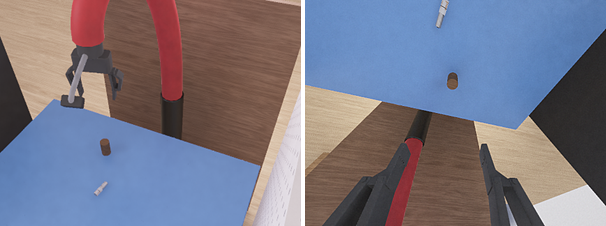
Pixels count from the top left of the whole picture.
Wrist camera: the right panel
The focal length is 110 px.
The z-distance from the camera to the battery near x=441, y=13 is 234 mm.
In this photo, of the spot at x=461, y=81 and the cylinder near x=452, y=81, the more distant one is the spot at x=461, y=81.
The range from the camera to the spot at x=451, y=101 is 385 mm.
The camera depth at the spot at x=477, y=144 is 827 mm.
Between the spot at x=404, y=88 and the spot at x=358, y=172, the one lying at greater depth is the spot at x=358, y=172.
The segment joining the battery near x=441, y=13 and the cylinder near x=452, y=81 has a length of 141 mm.
The image puts the spot at x=523, y=132 at a depth of 1722 mm.
